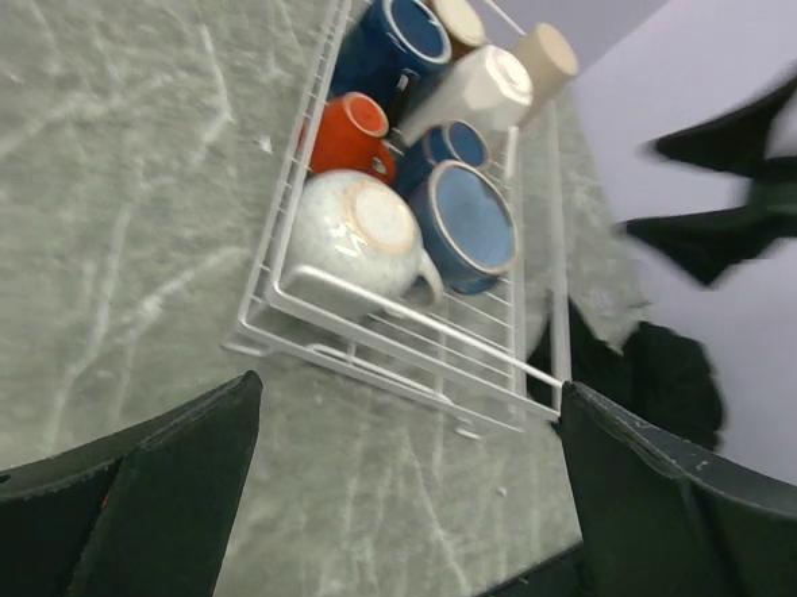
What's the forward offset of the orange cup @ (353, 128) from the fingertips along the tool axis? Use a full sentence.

The orange cup @ (353, 128) lies ahead of the gripper tips, along the gripper axis, by 29.0 cm.

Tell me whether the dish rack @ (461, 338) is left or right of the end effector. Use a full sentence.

Aligning the TCP with the dish rack @ (461, 338) requires a shift to the right.

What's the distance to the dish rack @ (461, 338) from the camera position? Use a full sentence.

From the viewpoint of this photo, the dish rack @ (461, 338) is 33.1 cm away.

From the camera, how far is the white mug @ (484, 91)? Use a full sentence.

The distance between the camera and the white mug @ (484, 91) comes out to 45.4 cm.

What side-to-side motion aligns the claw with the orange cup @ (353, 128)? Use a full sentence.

Measured sideways from the fingers, the position of the orange cup @ (353, 128) is 5.7 cm to the left.

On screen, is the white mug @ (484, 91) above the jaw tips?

Yes.

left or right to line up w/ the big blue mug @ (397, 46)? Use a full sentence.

In the photo, the big blue mug @ (397, 46) is found to the left of the gripper.

